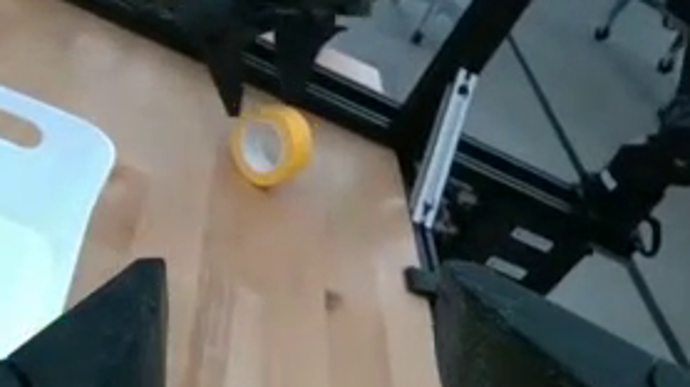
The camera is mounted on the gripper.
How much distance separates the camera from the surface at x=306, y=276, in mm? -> That's 582 millimetres.
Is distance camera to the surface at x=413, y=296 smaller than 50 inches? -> yes
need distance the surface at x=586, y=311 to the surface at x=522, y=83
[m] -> It comes to 1.790 metres.
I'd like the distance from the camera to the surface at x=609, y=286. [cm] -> The surface at x=609, y=286 sits about 319.4 centimetres away.
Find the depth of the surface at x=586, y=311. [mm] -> Close to 2951 millimetres.
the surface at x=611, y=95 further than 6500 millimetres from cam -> no
